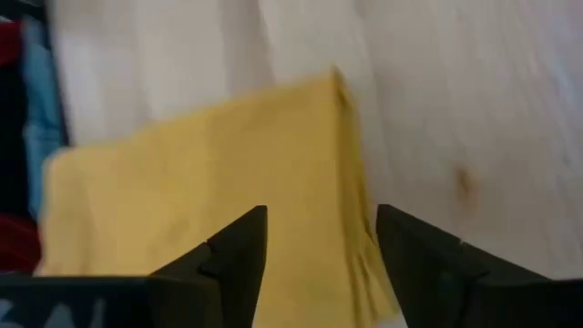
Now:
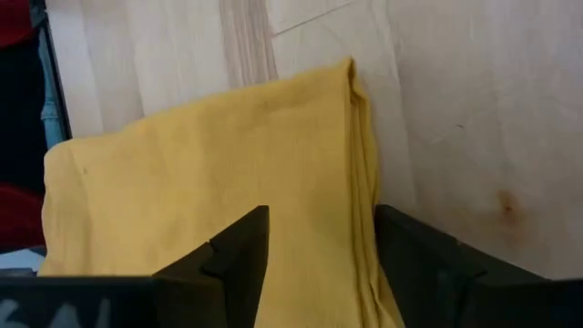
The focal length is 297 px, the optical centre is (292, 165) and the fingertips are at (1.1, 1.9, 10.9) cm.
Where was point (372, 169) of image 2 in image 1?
[358, 166]
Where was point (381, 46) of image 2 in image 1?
[358, 55]
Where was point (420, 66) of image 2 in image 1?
[392, 72]
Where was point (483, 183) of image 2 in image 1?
[441, 159]
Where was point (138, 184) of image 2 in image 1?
[145, 187]
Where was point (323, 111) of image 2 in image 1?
[315, 117]
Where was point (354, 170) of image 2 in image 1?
[344, 169]
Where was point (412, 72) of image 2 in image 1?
[385, 77]
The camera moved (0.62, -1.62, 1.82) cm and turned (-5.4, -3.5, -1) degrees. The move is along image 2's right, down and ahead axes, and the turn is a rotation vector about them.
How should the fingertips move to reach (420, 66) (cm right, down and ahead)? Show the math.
Same point in image 1: (392, 72)
Lens distortion: small
Corrected for the turn = (392, 72) rotated by (5.4, 3.5, 1) degrees = (419, 40)
Parallax in y = 40 - 66 = -26 px
Pixels from centre = 40 - 165 = -125 px
Depth = (focal length * move down - pixels from centre * move ahead) / parallax = (297 * (-1.62) - (-125) * 1.82) / (-26) = (-481.14 - (-227.5)) / (-26) = -253.64 / (-26) = 9.8 cm
Right of the camera = (x - centre x) * depth / focal length = (420 - 292) * 9.8 / 297 = 4.2 cm
Down from the camera = (y - centre y) * depth / focal length = (66 - 165) * 9.8 / 297 = -3.3 cm
From the fingertips = (right, down, depth) - fingertips = (4.2, -3.3, 9.8) - (1.1, 1.9, 10.9) = (3.1, -5.2, -1.1) cm
If I closed now, would that point be between the fingertips? no
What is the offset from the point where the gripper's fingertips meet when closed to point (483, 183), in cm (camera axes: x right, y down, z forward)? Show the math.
Same point in image 1: (441, 159)
Lens distortion: small
Corrected for the turn = (441, 159) rotated by (5.4, 3.5, 1) degrees = (466, 133)
Parallax in y = 133 - 183 = -50 px
Pixels from centre = 133 - 165 = -32 px
Depth = (focal length * move down - pixels from centre * move ahead) / parallax = (297 * (-1.62) - (-32) * 1.82) / (-50) = (-481.14 - (-58.24)) / (-50) = -422.9 / (-50) = 8.5 cm
Right of the camera = (x - centre x) * depth / focal length = (483 - 292) * 8.5 / 297 = 5.5 cm
Down from the camera = (y - centre y) * depth / focal length = (183 - 165) * 8.5 / 297 = 0.5 cm
From the fingertips = (right, down, depth) - fingertips = (5.5, 0.5, 8.5) - (1.1, 1.9, 10.9) = (4.4, -1.4, -2.4) cm
If I closed now, would that point be between the fingertips? no
